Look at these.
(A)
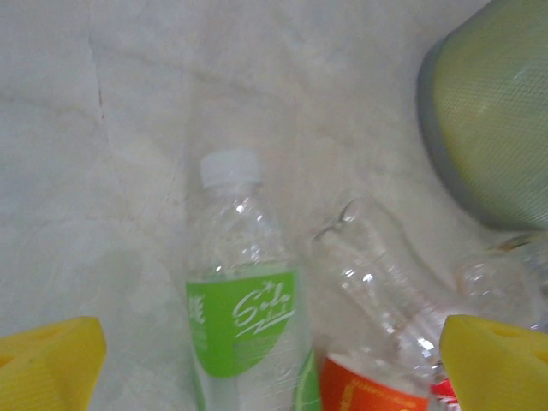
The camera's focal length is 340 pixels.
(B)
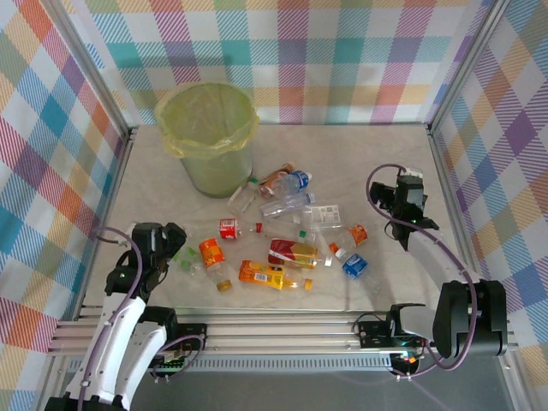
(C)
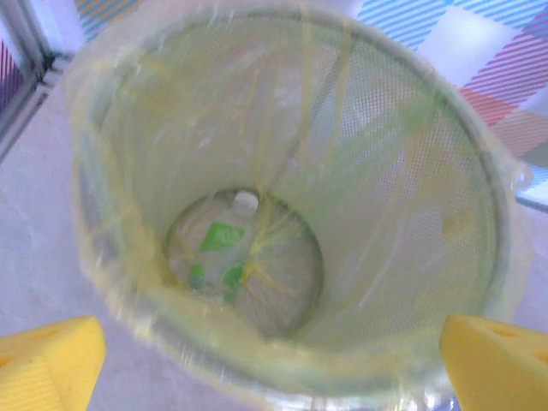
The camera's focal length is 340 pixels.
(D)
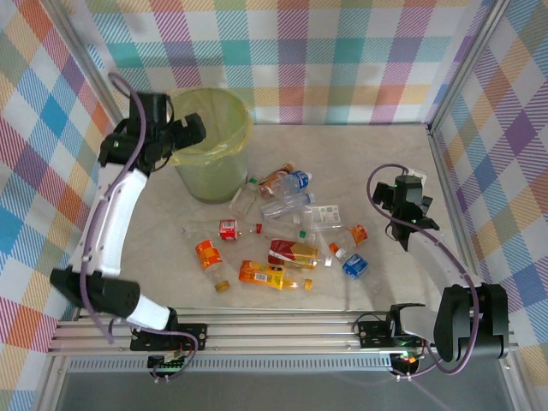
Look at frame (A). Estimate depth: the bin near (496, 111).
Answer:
about 220 millimetres
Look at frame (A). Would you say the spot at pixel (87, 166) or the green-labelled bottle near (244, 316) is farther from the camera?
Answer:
the spot at pixel (87, 166)
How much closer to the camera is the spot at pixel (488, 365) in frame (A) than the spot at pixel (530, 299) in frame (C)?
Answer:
466 millimetres
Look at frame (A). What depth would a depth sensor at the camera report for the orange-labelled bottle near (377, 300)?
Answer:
about 248 millimetres
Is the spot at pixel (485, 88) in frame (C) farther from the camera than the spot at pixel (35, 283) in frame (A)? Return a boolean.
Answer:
true
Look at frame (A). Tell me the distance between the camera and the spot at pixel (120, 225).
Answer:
about 185 millimetres
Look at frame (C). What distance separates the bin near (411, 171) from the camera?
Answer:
about 293 millimetres
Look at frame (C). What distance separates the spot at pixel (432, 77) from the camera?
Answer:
about 256 millimetres
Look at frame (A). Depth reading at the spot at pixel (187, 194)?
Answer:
about 204 millimetres
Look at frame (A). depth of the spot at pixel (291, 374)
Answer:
about 150 millimetres
